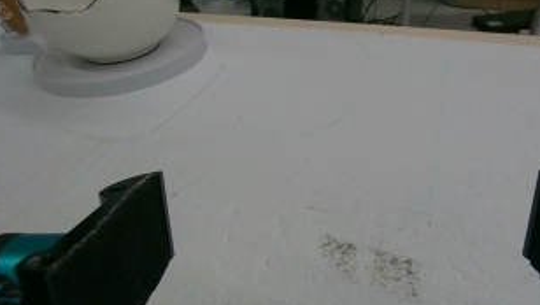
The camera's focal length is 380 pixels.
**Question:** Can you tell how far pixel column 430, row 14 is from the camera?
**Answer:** 211.0 cm

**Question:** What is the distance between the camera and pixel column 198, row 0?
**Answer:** 278.2 cm

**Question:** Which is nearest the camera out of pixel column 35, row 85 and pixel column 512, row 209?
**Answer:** Pixel column 512, row 209

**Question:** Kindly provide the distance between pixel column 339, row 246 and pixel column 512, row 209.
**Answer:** 10.1 cm

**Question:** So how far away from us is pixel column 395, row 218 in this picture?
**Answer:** 20.4 cm

